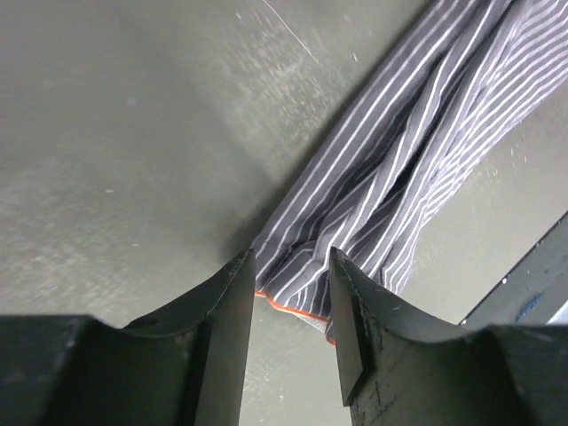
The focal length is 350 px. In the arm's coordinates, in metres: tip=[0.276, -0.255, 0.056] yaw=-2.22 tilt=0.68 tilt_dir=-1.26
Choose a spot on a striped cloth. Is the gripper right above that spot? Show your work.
Striped cloth: pixel (476, 62)
Where the gripper would land: (268, 236)
Offset right in the image: about 0.109 m
Offset up in the image: about 0.081 m
Image right, in the arm's axes = (cos(yaw), sin(yaw)) = (cos(-2.22), sin(-2.22)) = (-0.605, -0.797)
Image up, in the arm's axes = (-sin(yaw), cos(yaw)) = (0.797, -0.605)
Move = offset right * image right + offset up * image up = 0.109 * (-0.605, -0.797) + 0.081 * (0.797, -0.605) = (-0.001, -0.136) m
New position = tip + move = (0.276, -0.255) + (-0.001, -0.136) = (0.275, -0.391) m
Distance to move = sqrt((-0.001)^2 + (-0.136)^2) = 0.136 m
Lined up (within 0.02 m)? 0.136 >= 0.02, so no
